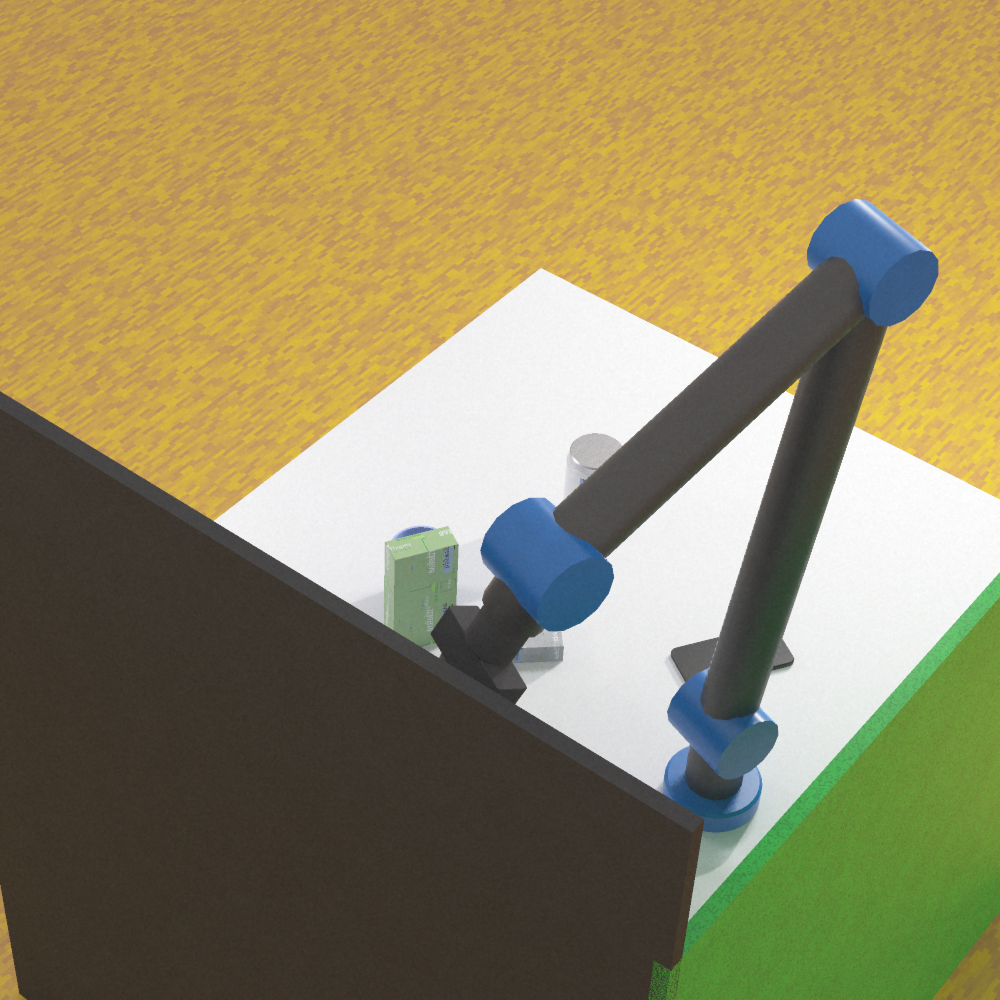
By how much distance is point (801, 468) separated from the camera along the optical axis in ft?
8.270

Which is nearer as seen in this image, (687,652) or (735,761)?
(735,761)

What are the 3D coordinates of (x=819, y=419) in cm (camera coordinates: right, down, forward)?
(34.2, -8.6, 247.9)

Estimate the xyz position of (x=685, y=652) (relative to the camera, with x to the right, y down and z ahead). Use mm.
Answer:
(246, 202, 3062)

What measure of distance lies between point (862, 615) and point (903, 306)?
0.836 metres

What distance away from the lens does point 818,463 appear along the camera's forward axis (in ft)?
8.245

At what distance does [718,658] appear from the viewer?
8.923 feet

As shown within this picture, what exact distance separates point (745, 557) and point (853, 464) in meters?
0.767

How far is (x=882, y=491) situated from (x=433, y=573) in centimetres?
73.1

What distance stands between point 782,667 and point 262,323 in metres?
1.806

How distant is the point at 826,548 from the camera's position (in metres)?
3.229

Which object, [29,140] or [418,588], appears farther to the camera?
[29,140]

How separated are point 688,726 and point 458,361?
0.903m

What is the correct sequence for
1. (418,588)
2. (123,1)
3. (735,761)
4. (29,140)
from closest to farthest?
(735,761)
(418,588)
(29,140)
(123,1)

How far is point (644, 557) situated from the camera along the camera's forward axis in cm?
320.1

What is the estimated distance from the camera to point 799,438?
8.216ft

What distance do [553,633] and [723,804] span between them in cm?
35.2

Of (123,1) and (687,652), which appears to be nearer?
(687,652)

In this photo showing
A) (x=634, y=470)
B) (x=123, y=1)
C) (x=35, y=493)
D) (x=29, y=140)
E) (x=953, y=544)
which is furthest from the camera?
(x=123, y=1)

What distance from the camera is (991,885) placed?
11.250ft

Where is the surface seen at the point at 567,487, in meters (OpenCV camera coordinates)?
(0.093, -0.017, 3.192)

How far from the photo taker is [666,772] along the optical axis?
2.878 metres

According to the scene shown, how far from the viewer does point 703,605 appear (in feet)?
10.295
